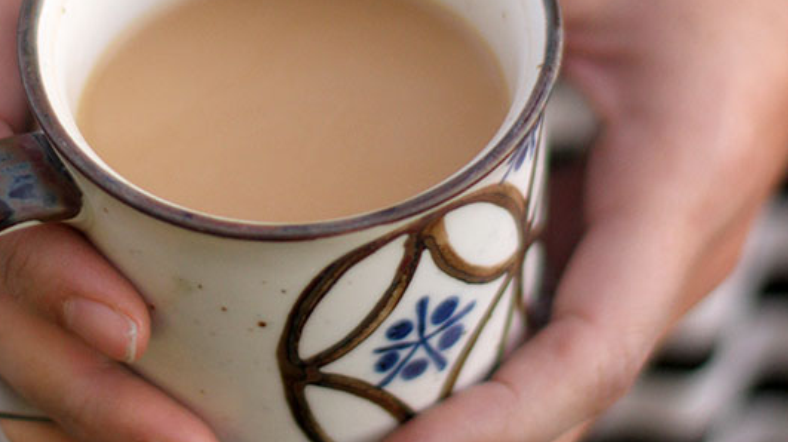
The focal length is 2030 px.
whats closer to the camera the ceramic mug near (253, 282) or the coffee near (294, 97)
The ceramic mug
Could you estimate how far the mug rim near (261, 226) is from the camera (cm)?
Approx. 28.9 centimetres
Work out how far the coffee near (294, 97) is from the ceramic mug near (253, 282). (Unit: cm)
Approx. 6.6 centimetres
